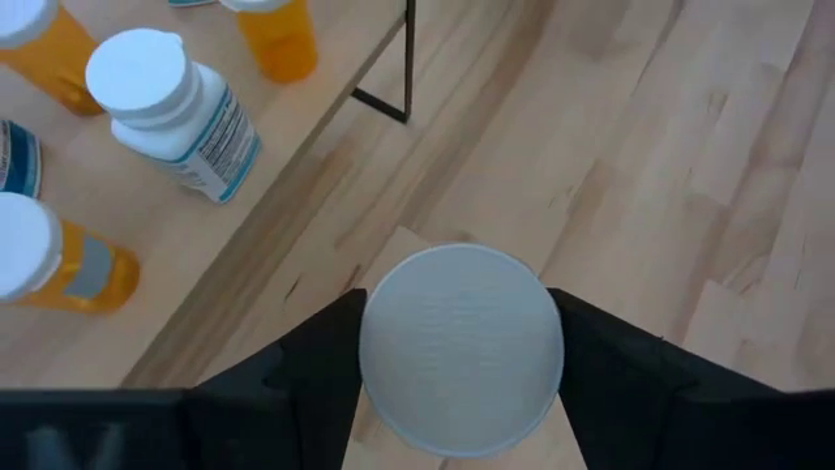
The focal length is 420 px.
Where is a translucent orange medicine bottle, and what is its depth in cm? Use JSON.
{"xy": [285, 59], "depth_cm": 24.8}
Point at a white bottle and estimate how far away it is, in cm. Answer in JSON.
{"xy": [180, 122], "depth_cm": 18.0}
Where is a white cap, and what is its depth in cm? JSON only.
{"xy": [30, 226], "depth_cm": 16.4}
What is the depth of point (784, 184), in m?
0.42
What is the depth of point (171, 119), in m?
0.18
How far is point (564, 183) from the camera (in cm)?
41.3
